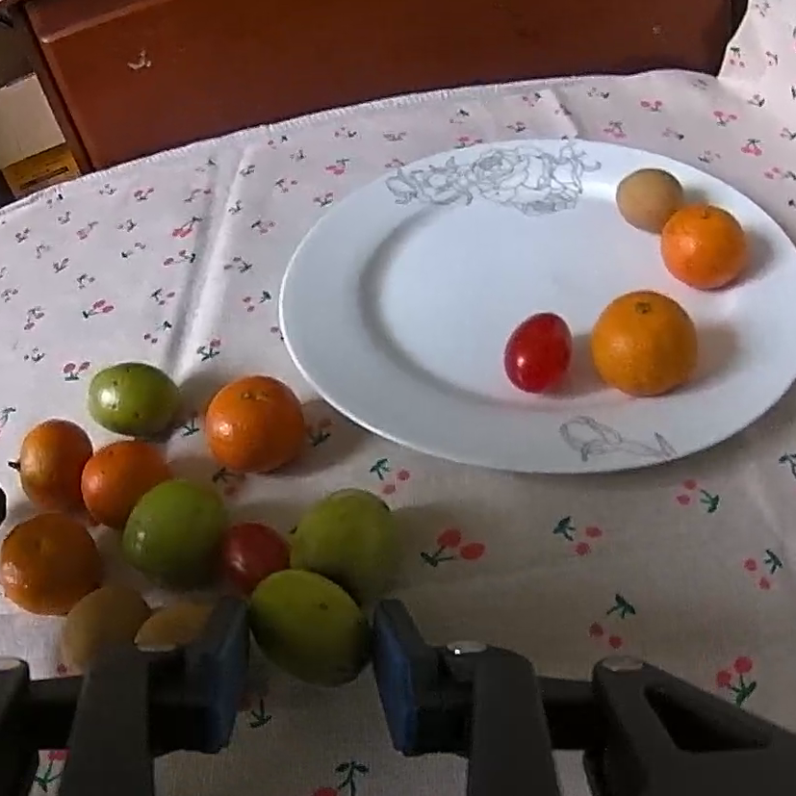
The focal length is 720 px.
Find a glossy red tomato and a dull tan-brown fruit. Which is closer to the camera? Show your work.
Glossy red tomato: at (535, 351), depth ~ 21.2 cm
Dull tan-brown fruit: at (651, 198), depth ~ 24.9 cm
Depths: 21.2 < 24.9
Closer to the camera: glossy red tomato
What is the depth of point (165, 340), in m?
0.299
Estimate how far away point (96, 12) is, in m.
0.359
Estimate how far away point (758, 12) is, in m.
0.296
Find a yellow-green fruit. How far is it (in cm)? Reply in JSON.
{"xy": [308, 624], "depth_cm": 13.7}
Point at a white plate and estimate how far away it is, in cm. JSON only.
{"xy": [411, 302], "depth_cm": 26.8}
